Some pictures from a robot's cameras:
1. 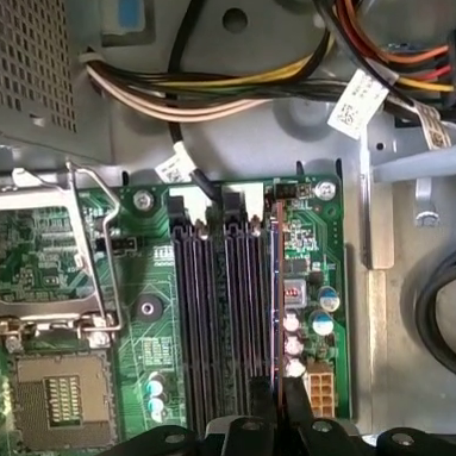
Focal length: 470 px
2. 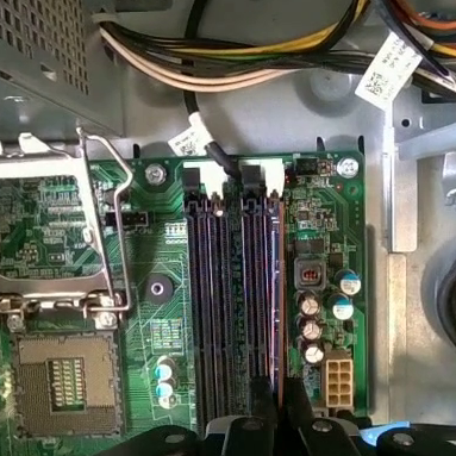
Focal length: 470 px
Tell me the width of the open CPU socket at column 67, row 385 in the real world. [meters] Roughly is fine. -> 0.04
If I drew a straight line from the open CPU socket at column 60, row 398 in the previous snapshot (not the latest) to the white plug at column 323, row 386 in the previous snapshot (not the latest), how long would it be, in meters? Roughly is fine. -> 0.11
